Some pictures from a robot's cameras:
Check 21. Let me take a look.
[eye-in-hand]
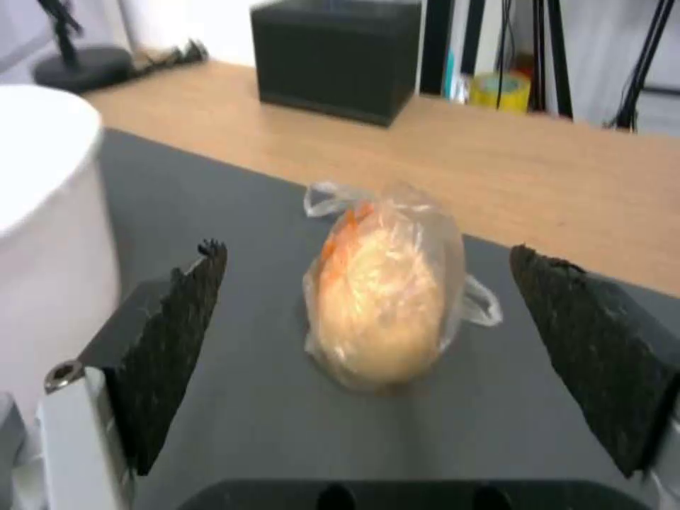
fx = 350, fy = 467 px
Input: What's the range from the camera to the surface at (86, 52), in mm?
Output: About 616 mm
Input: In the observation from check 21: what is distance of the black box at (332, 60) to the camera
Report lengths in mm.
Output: About 438 mm
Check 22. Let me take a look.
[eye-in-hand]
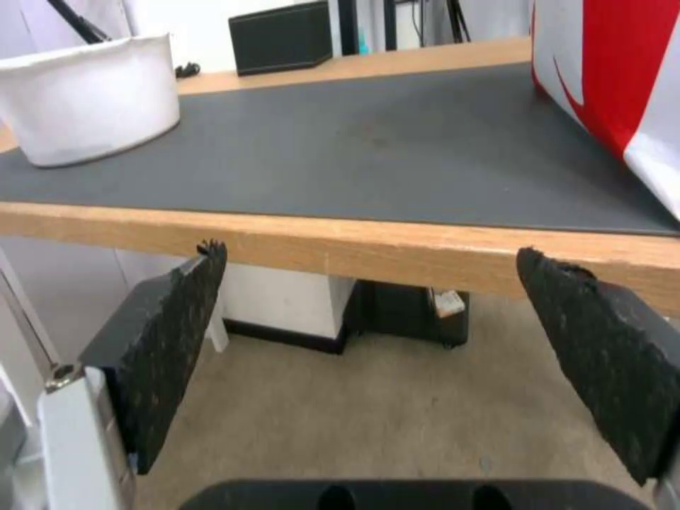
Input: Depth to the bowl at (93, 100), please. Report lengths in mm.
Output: About 390 mm
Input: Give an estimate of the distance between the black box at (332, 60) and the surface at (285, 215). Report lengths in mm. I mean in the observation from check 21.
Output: About 208 mm
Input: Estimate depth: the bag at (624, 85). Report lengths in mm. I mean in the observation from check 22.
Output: About 190 mm
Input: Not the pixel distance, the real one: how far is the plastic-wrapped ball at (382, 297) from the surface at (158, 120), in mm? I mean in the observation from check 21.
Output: About 428 mm
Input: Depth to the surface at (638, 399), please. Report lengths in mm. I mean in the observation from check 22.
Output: About 77 mm
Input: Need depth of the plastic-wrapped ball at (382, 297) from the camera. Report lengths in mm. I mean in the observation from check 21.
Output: About 188 mm
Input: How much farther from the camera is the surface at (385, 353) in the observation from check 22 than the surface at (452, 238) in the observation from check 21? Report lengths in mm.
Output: 1016 mm
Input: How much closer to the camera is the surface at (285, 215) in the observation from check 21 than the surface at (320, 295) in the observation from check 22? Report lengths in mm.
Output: 886 mm
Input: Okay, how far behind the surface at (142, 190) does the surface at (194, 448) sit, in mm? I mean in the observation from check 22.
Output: About 722 mm
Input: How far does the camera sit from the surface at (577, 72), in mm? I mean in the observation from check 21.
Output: About 2219 mm
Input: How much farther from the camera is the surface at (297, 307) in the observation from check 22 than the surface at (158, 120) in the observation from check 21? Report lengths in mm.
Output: 781 mm
